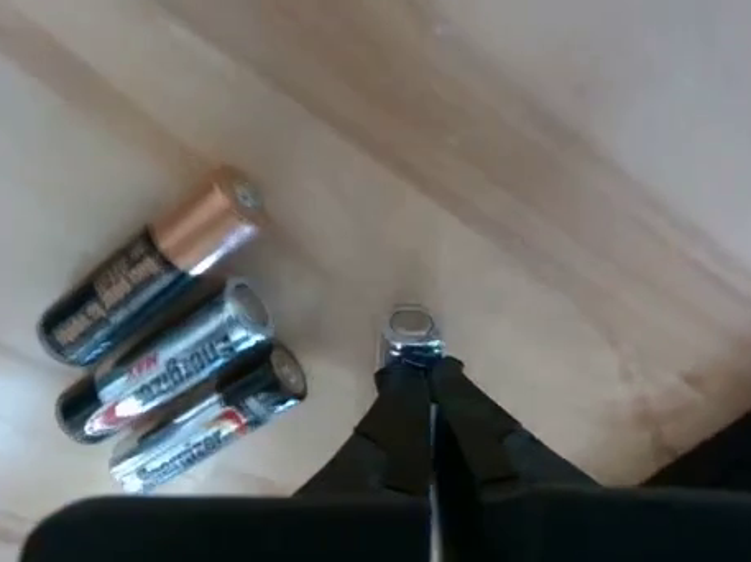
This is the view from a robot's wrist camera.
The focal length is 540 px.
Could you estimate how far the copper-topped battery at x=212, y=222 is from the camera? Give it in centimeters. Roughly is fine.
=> 9
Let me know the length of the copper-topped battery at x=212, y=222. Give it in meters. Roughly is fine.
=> 0.05
